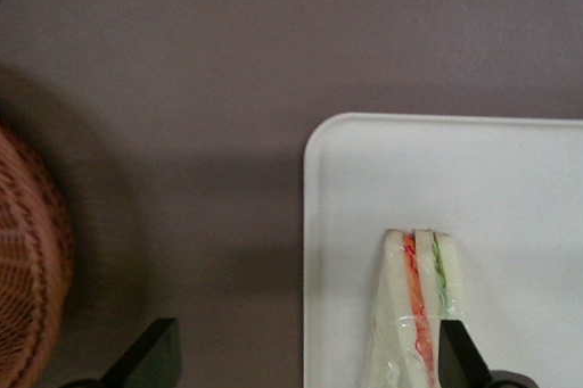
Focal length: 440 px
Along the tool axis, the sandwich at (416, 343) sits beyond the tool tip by 0.100 m.
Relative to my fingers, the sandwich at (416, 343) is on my right.
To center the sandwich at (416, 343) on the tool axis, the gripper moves 0.056 m to the right and 0.064 m down.
